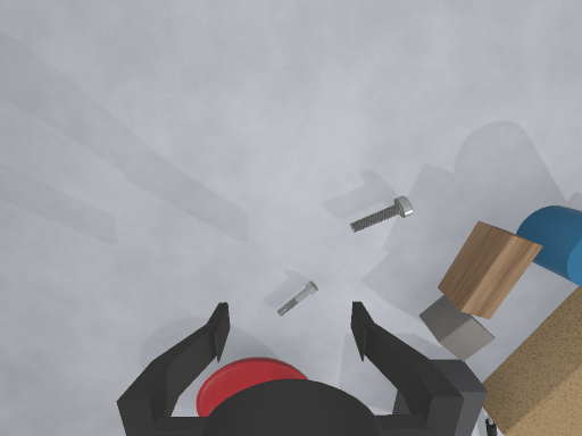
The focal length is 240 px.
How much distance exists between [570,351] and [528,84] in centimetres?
21.1

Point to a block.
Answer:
[455, 328]

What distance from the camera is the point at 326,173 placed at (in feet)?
0.56

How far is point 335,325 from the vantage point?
8.42 inches

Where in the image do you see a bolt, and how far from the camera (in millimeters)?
[308, 290], 191 millimeters

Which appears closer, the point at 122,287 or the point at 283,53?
the point at 283,53

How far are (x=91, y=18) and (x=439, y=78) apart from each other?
0.701ft

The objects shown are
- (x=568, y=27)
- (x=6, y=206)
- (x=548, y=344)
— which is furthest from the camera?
(x=548, y=344)

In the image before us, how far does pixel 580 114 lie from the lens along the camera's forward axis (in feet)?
0.53

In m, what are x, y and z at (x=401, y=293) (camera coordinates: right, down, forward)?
(0.095, 0.065, 0.204)

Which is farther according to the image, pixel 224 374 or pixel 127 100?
pixel 224 374

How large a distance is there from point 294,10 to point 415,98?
0.09 m

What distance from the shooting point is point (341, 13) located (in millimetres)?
141

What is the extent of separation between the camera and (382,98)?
6.14 inches

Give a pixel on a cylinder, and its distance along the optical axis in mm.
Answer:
[556, 240], 161 mm

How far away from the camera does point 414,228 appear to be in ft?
0.61

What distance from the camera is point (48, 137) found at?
0.16 metres

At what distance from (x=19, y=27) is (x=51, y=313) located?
209 mm

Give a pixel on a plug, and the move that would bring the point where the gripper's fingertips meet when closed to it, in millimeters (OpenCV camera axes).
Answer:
[490, 427], offset (209, 153, 86)

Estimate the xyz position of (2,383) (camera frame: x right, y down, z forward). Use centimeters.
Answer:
(-27.5, 15.8, 22.9)

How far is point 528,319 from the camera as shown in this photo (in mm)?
216
